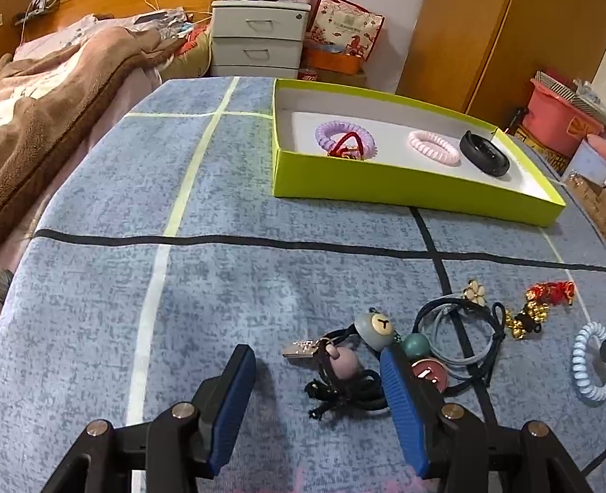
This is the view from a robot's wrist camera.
From the lens, pixel column 77, row 320 is about one hundred ten millimetres away.
Looking through the camera, pixel column 123, row 50 is about five hundred twenty-three millimetres away.
Out of pixel column 394, row 416 and pixel column 336, row 349, the one further from the camera is pixel column 336, row 349.
The distance from the camera to pixel column 426, row 328 is one hundred forty millimetres.
